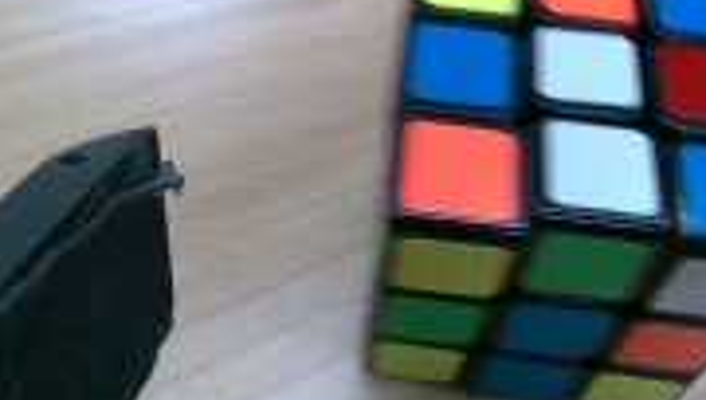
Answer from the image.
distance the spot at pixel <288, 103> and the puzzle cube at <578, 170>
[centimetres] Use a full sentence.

The estimated distance from the puzzle cube at <578, 170> to the spot at pixel <288, 103> is 9.4 centimetres.

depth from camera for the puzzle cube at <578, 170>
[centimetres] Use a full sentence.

The puzzle cube at <578, 170> appears at a camera distance of 11.0 centimetres.

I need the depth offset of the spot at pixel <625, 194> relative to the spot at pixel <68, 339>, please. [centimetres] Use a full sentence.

Relative to the spot at pixel <68, 339>, the spot at pixel <625, 194> is further back by 2.9 centimetres.

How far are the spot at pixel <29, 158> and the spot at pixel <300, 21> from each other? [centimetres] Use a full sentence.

The straight-line distance between the spot at pixel <29, 158> and the spot at pixel <300, 21> is 6.9 centimetres.

